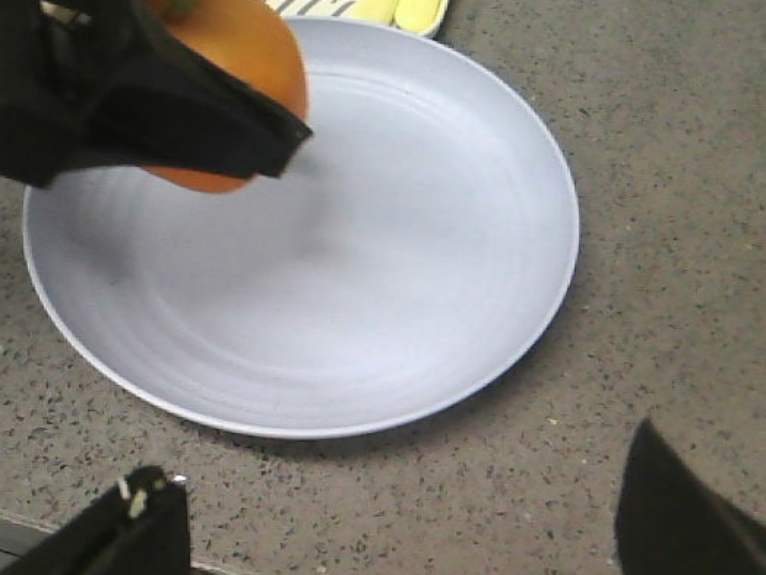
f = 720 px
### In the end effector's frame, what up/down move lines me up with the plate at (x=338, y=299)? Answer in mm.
30 mm down

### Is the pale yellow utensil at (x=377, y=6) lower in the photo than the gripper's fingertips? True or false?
False

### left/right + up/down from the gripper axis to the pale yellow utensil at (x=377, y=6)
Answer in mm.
9 mm to the left, 91 mm up

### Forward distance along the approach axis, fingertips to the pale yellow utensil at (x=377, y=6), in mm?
About 346 mm

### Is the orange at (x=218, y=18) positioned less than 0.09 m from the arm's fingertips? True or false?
False

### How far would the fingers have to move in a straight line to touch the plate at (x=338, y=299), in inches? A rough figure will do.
About 8 in

